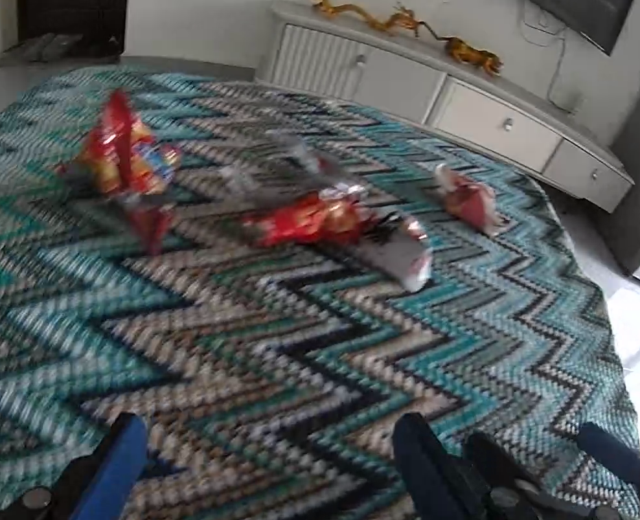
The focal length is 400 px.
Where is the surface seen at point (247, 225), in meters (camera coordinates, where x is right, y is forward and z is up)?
(-0.042, 0.233, 0.021)

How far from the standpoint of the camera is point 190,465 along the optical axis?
132mm

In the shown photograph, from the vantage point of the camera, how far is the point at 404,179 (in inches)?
13.09

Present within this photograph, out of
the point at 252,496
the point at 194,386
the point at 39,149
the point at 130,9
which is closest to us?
the point at 252,496

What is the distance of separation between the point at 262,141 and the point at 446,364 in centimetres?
21.5

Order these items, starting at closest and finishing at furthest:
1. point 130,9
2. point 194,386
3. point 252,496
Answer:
1. point 252,496
2. point 194,386
3. point 130,9

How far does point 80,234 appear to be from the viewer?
0.635 feet

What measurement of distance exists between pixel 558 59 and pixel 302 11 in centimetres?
118.0

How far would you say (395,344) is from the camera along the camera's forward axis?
20.4 cm

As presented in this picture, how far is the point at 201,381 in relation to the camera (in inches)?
6.25

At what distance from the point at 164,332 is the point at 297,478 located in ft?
0.288

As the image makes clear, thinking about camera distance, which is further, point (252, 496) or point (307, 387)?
point (307, 387)

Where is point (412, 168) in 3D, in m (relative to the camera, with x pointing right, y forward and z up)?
(0.086, 0.352, 0.084)

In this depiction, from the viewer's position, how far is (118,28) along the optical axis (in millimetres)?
1695

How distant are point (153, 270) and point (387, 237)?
13.9cm

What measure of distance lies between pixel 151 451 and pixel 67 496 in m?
0.074

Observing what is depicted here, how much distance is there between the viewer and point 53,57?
1.416m

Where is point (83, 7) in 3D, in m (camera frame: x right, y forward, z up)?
(-1.243, 1.613, 1.492)

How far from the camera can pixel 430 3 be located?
1306 mm

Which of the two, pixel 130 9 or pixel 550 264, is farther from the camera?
pixel 130 9

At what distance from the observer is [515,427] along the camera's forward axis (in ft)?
0.621

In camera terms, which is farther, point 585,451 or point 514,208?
point 514,208

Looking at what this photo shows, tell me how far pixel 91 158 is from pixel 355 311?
0.530 ft
